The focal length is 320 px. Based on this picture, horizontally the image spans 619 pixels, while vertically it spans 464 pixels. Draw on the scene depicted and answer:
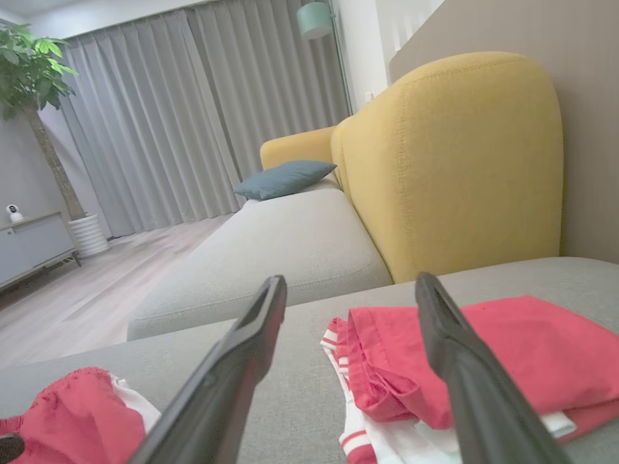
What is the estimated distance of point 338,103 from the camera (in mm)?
3624

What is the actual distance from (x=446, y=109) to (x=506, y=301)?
0.33 meters

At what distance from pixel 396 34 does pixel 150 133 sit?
3.04m

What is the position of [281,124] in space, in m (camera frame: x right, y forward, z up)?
(-0.298, 3.711, 1.179)

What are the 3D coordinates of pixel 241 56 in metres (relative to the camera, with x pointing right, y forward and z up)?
(-0.689, 3.558, 1.815)

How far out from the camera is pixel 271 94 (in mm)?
3640

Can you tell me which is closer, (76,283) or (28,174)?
(76,283)

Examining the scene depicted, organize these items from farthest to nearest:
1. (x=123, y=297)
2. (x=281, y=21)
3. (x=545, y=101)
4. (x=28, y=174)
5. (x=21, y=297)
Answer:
(x=281, y=21) → (x=28, y=174) → (x=21, y=297) → (x=123, y=297) → (x=545, y=101)

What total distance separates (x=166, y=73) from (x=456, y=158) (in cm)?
386.5

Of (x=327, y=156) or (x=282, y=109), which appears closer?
(x=327, y=156)

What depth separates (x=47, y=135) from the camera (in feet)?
10.66

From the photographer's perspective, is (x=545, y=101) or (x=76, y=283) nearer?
(x=545, y=101)

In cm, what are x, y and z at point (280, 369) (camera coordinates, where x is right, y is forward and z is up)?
(-2.9, 30.9, -13.5)

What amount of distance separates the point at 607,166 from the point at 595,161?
0.02 meters

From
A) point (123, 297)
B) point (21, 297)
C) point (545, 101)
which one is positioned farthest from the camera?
point (21, 297)

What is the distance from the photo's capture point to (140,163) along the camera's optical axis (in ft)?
12.64

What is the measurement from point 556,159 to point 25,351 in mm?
2047

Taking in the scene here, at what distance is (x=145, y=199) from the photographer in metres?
3.95

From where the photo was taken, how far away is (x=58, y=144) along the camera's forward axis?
352.7 centimetres

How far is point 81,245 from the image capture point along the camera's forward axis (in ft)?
10.43

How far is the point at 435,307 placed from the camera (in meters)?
0.08

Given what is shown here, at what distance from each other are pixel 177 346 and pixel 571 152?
2.253 feet

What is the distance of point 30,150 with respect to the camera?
126.54 inches
